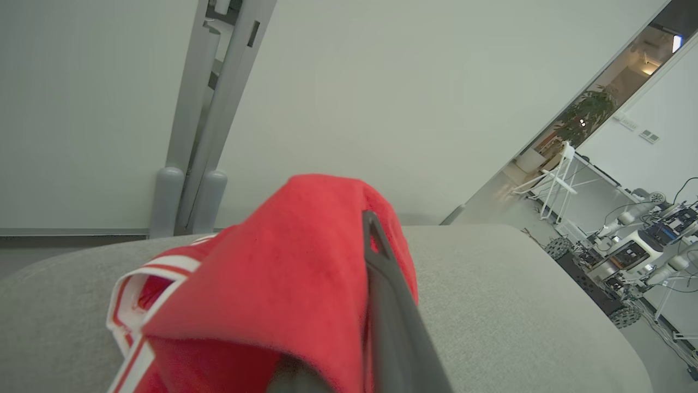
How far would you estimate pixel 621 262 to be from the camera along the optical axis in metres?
1.62

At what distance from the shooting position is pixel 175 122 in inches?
16.12

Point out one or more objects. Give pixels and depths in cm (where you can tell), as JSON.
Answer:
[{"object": "striped garment", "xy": [272, 262]}, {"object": "seat", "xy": [491, 305], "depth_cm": 43.0}, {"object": "pale wall", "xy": [381, 82], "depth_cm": 52.0}]

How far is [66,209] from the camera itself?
426mm

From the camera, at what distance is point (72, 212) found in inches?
17.06

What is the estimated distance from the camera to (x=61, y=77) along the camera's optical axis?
308mm

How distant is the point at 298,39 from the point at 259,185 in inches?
11.83

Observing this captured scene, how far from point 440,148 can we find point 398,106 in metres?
0.25

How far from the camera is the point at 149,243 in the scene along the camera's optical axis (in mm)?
249

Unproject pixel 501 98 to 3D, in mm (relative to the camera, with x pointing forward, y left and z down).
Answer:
(721, -420, -266)

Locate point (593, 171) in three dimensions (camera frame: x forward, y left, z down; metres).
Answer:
(2.812, -2.660, -0.268)

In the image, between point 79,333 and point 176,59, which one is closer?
point 79,333

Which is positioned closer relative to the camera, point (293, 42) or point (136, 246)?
point (136, 246)

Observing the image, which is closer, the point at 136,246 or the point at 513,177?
the point at 136,246

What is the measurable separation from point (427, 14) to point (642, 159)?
3.50m

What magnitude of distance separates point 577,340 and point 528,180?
11.937ft

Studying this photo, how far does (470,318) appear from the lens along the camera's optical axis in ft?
1.24

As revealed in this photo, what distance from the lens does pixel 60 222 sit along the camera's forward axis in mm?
438
